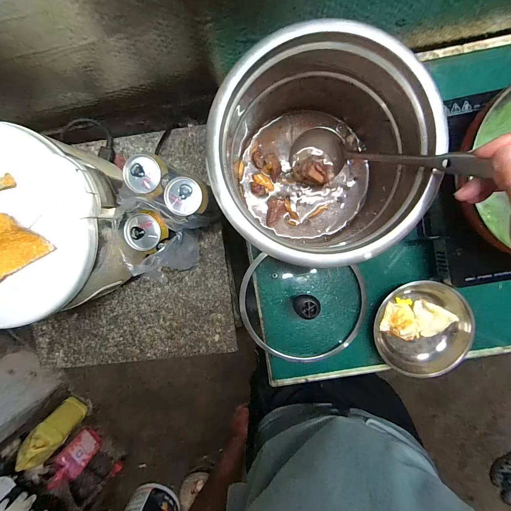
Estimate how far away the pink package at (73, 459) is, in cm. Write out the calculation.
Edge pixels: (98, 434), (47, 487)
Actual size: about 35.3 cm
Size in pixels = sqrt((98 - 47)^2 + (487 - 434)^2) = 74 px
Focal length: about 270 px
Distance = focal length * actual size / size in pixels = 270 * 35.3 / 74 = 128.8 cm
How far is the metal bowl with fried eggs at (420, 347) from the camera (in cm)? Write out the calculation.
Edge pixels: (373, 328), (475, 328)
Actual size: about 19.4 cm
Size in pixels = 475 - 373 = 102 px
Distance = focal length * actual size / size in pixels = 270 * 19.4 / 102 = 51.4 cm
